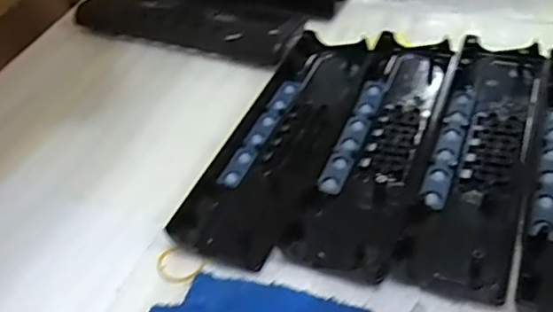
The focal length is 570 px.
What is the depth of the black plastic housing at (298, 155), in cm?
44.5
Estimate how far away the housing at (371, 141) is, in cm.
43.0
